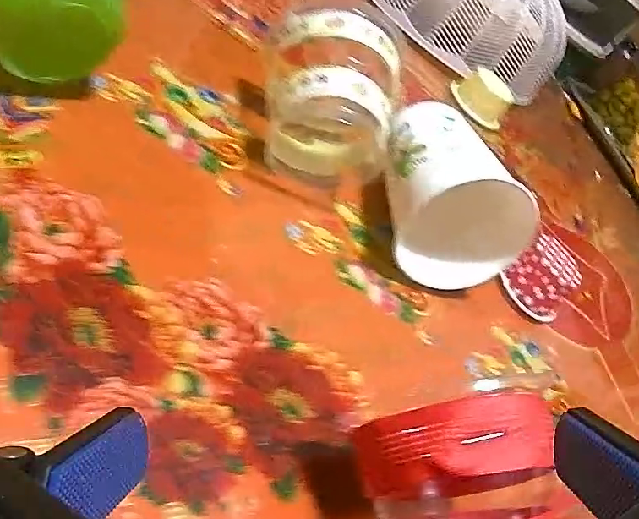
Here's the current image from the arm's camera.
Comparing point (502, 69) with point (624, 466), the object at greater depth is point (502, 69).
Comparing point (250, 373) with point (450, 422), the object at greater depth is point (250, 373).
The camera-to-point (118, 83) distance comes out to 0.280m.
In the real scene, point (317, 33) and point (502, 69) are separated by 0.292m, point to point.
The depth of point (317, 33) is 0.284m.
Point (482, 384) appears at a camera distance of 0.302m.
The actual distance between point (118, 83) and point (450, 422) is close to 0.212m.
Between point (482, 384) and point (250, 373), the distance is 0.130m.
